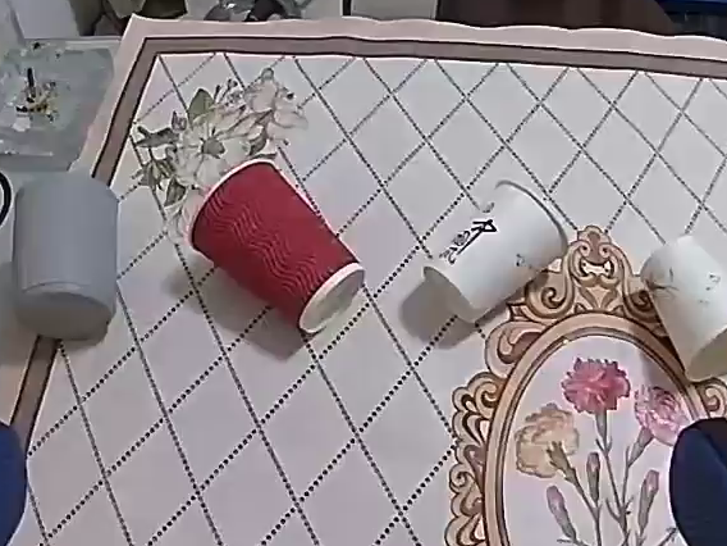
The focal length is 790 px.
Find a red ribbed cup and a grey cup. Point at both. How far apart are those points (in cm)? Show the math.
Red ribbed cup: at (274, 248), depth ≈ 54.4 cm
Grey cup: at (65, 251), depth ≈ 54.6 cm
Gap in the image plane ≈ 15.3 cm
Depth gap = 54.6 − 54.4 = 0.2 cm
Total distance = √(gap in the image plane² + depth gap²) = √(15.3² + 0.2²) = 15.3 cm
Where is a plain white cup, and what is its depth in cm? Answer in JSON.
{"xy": [707, 306], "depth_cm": 49.7}
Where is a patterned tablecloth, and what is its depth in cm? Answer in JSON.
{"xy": [284, 515], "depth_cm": 49.3}
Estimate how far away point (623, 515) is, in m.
0.474
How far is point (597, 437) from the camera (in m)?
0.511
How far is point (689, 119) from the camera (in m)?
0.684
